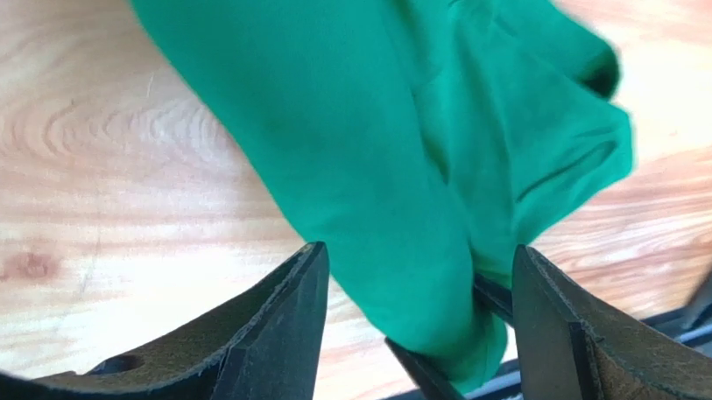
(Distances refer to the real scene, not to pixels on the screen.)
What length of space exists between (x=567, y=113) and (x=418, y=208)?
9.9 cm

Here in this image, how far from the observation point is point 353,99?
19.4cm

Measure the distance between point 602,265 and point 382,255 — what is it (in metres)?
0.23

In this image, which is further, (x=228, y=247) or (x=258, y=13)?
(x=228, y=247)

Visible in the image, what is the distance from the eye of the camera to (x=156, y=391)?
5.7 centimetres

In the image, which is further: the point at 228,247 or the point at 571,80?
the point at 571,80

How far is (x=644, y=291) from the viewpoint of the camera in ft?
1.44

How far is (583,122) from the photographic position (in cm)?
27.1

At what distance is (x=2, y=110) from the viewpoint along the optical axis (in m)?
0.18

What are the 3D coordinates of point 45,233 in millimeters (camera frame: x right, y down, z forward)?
(-102, 11, 200)

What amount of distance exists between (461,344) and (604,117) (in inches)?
5.25

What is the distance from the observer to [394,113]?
0.21 m

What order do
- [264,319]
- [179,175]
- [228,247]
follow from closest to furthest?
[264,319] < [179,175] < [228,247]

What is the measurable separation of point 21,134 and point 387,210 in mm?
120

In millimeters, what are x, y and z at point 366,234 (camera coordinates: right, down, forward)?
(5, 13, 219)

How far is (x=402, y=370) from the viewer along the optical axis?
1.083 feet

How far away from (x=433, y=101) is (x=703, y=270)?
384 mm

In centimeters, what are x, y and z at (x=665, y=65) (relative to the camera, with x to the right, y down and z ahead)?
(18.2, -8.0, 31.3)

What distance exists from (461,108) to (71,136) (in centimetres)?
14.8

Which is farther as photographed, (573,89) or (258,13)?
(573,89)

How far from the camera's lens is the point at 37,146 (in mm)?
186

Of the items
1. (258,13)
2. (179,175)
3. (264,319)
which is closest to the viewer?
(264,319)

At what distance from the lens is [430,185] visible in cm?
23.2
